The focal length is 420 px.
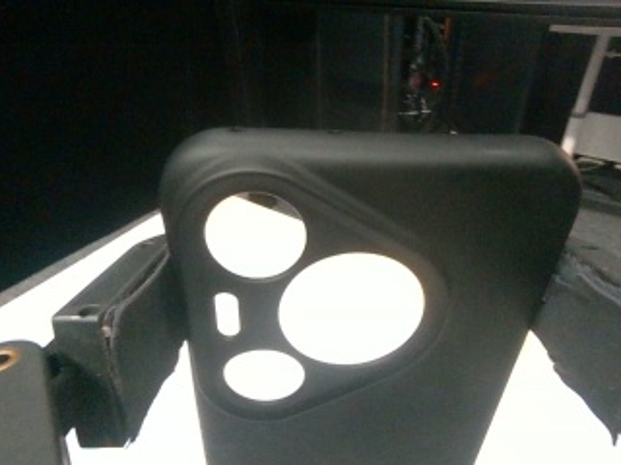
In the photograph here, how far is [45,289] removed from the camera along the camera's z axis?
1.533 feet

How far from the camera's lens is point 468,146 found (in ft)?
0.24

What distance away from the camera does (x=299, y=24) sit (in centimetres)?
129.1

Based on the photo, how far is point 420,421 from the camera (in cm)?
9.4

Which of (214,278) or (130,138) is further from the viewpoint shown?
(130,138)

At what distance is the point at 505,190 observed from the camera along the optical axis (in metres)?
0.07

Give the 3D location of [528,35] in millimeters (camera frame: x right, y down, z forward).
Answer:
(683, -617, 1301)

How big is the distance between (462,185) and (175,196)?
51 millimetres

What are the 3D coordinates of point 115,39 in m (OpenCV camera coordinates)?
(-0.499, -0.495, 1.078)

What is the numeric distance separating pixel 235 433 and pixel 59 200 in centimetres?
117.7

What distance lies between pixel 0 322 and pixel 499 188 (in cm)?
50.7

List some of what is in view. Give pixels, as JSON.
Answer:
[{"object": "phone case", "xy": [371, 310]}]

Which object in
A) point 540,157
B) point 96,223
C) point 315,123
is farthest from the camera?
point 315,123

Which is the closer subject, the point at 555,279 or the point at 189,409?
the point at 555,279

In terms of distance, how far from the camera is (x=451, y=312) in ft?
0.28

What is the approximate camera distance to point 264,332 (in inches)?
3.44

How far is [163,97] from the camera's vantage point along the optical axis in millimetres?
1275

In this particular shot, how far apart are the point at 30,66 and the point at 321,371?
3.638ft
